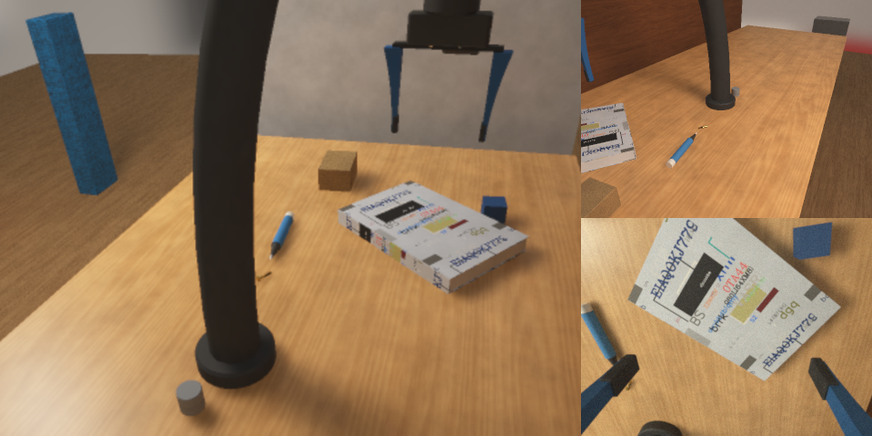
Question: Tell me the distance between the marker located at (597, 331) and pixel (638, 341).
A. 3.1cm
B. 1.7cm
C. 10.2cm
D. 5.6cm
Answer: D

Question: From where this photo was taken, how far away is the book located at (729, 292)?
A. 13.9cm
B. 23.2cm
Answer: B

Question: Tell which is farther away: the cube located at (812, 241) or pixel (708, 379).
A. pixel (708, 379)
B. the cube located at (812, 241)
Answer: A

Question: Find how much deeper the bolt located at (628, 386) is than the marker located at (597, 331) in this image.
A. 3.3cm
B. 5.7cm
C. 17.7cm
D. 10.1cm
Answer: B

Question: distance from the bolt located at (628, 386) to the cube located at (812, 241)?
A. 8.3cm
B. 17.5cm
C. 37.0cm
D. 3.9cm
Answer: C

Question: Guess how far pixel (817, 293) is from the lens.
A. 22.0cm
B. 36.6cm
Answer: A

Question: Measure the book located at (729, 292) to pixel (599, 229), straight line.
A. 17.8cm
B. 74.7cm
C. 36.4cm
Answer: A

